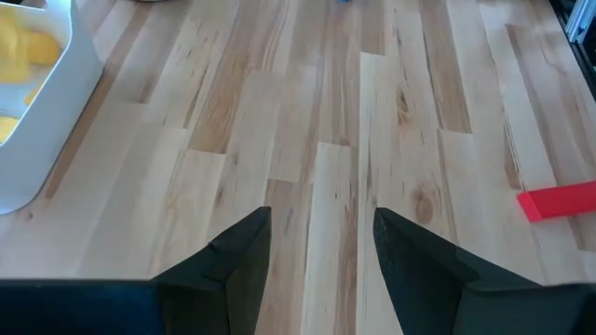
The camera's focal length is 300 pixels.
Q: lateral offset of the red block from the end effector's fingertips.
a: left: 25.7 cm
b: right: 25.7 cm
b
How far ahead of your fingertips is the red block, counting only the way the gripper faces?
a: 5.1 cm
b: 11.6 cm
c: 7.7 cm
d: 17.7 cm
d
